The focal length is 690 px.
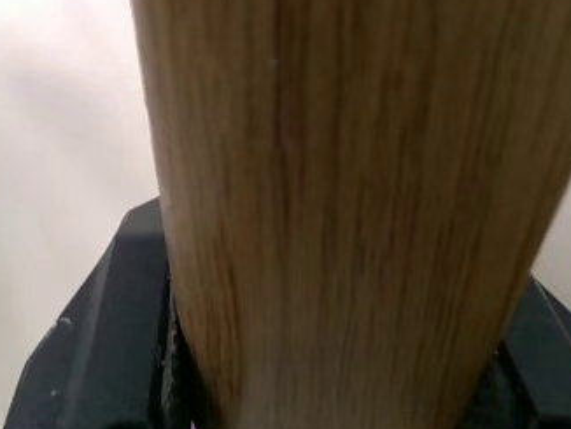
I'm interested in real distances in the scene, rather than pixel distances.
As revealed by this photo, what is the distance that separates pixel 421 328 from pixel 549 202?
0.57 inches

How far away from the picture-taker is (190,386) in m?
0.07

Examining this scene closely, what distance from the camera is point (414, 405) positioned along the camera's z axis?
0.07 meters

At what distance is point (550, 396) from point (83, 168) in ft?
0.62

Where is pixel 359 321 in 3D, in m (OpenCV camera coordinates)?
(0.006, 0.009, 0.058)

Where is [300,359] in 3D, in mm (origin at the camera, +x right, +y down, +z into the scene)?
(1, 12, 61)

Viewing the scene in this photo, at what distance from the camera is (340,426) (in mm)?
67

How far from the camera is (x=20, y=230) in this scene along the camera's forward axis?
210 mm

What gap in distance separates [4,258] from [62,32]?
129 mm

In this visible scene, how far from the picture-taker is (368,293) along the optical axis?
56 mm

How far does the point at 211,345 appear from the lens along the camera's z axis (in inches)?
2.48

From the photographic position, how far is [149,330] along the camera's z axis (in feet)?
0.20

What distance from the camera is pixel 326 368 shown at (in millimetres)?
62

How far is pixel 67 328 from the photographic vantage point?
2.47 inches

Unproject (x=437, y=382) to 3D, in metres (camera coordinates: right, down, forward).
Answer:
(0.013, 0.015, 0.065)
